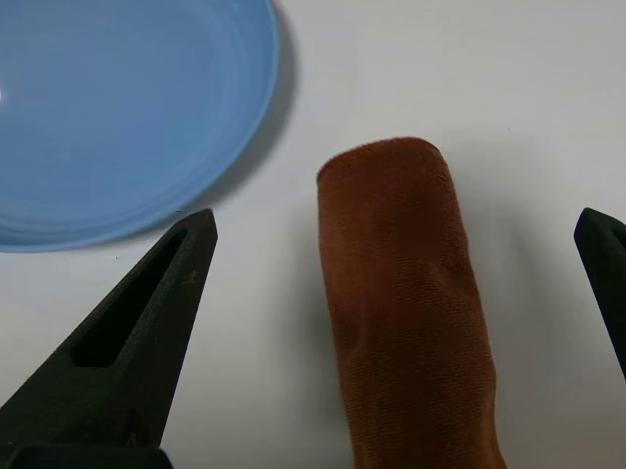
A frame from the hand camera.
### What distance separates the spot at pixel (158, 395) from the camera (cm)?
About 8.8 cm

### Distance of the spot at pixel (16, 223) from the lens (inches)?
About 8.7 in

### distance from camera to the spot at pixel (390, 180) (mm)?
About 190 mm

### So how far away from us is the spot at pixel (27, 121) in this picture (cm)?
About 24.5 cm

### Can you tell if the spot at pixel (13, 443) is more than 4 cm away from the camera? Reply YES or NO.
YES

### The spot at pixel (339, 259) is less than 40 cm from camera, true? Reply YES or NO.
YES

